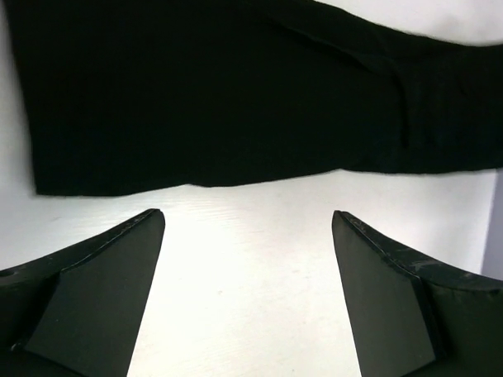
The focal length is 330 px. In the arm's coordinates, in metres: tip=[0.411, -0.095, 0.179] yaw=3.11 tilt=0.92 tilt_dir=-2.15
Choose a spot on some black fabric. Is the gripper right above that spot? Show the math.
Black fabric: pixel (160, 83)
Spot straight below the gripper: (150, 181)
Gap right in the image ≈ 0.010 m
Gap up in the image ≈ 0.081 m
Image right, in the arm's axes = (cos(yaw), sin(yaw)) = (cos(3.11), sin(3.11)) = (-1.000, 0.032)
Image up, in the arm's axes = (-sin(yaw), cos(yaw)) = (-0.032, -1.000)
Move = gap right × image right + gap up × image up = 0.010 × (-1.000, 0.032) + 0.081 × (-0.032, -1.000) = (-0.013, -0.081) m
Target = tip + move = (0.411, -0.095) + (-0.013, -0.081) = (0.398, -0.176) m
Distance to move = √((-0.013)² + (-0.081)²) = 0.082 m
Lined up (within 0.02 m)? 0.082 ≥ 0.02, so no
